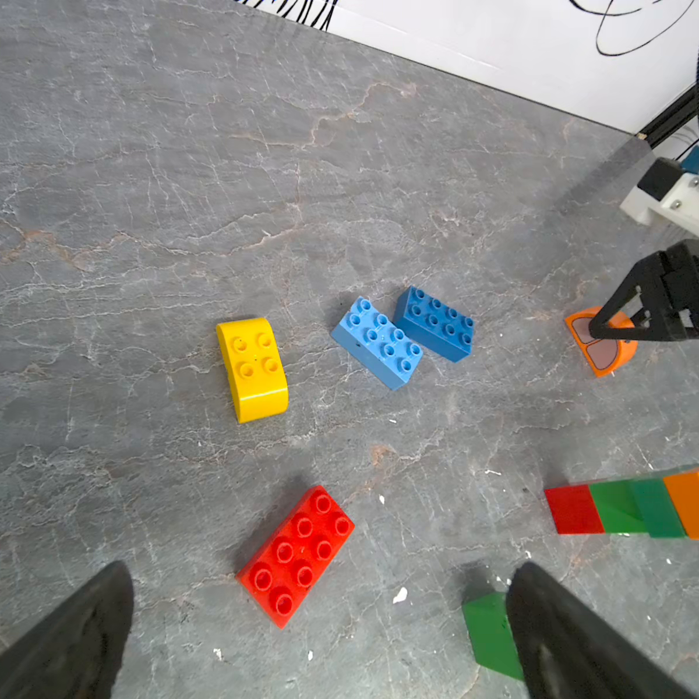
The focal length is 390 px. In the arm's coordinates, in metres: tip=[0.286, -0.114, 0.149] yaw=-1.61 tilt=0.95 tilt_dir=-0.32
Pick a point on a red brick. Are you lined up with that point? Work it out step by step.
Red brick: pixel (296, 555)
Going straight down, the gripper lands at: (229, 558)
Error right in the picture ~ 0.033 m
Error up in the picture ~ 0.001 m
Picture right, in the arm's axes = (cos(yaw), sin(yaw)) = (cos(-1.61), sin(-1.61)) = (-0.039, -0.999)
Picture up, in the arm's axes = (-sin(yaw), cos(yaw)) = (0.999, -0.039)
Move = error right * picture right + error up * picture up = 0.033 * (-0.039, -0.999) + 0.001 * (0.999, -0.039) = (0.000, -0.033) m
Target = tip + move = (0.286, -0.114) + (0.000, -0.033) = (0.286, -0.147) m
Length of the move = sqrt(0.000**2 + (-0.033)**2) = 0.033 m
Lined up (within 0.02 m)? 0.033 >= 0.02, so no
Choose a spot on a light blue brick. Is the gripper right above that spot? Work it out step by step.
Light blue brick: pixel (376, 342)
Going straight down, the gripper lands at: (229, 558)
Error right in the picture ~ 0.089 m
Error up in the picture ~ 0.132 m
Picture right, in the arm's axes = (cos(yaw), sin(yaw)) = (cos(-1.61), sin(-1.61)) = (-0.039, -0.999)
Picture up, in the arm's axes = (-sin(yaw), cos(yaw)) = (0.999, -0.039)
Move = error right * picture right + error up * picture up = 0.089 * (-0.039, -0.999) + 0.132 * (0.999, -0.039) = (0.128, -0.094) m
Target = tip + move = (0.286, -0.114) + (0.128, -0.094) = (0.414, -0.208) m
Length of the move = sqrt(0.128**2 + (-0.094)**2) = 0.159 m
Lined up (within 0.02 m)? 0.159 >= 0.02, so no
